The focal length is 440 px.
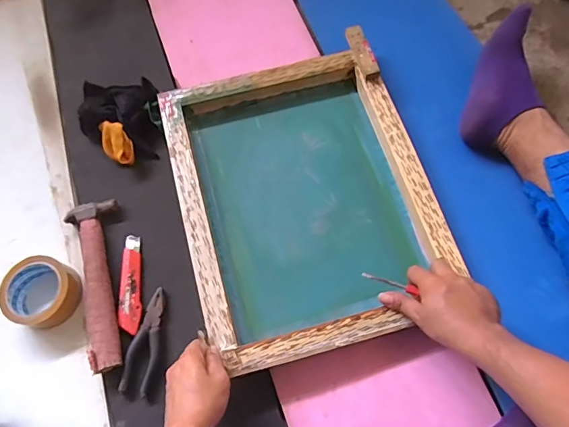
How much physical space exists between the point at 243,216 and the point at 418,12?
1.490ft

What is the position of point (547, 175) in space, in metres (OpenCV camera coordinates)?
(0.371, -0.054, 0.617)

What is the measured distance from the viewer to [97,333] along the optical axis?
0.609m

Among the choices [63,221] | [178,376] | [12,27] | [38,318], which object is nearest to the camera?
[178,376]

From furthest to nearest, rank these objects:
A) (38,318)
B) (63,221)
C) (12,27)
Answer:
(12,27), (63,221), (38,318)

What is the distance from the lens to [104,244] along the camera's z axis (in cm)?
67.3

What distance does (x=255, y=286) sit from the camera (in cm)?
64.9

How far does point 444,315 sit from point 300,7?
627 mm

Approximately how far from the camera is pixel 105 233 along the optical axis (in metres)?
0.682

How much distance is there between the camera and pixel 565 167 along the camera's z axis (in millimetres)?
596

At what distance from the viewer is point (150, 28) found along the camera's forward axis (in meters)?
0.835

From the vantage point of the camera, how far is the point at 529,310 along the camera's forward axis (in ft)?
2.075

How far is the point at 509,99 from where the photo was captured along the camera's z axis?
26.22 inches

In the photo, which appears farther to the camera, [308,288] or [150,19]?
[150,19]

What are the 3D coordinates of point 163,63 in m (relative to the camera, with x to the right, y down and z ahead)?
(-0.223, -0.278, 0.807)

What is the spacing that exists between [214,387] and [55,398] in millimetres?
270

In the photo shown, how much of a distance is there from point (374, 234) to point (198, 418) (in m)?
0.359

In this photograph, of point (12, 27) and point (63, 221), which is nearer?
point (63, 221)

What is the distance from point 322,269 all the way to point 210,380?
236 millimetres

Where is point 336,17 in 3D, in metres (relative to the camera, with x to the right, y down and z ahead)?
(0.096, -0.364, 0.811)

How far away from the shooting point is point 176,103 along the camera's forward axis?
0.724 metres

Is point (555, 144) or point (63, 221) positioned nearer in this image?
point (555, 144)

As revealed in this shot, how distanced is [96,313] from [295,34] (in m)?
0.595
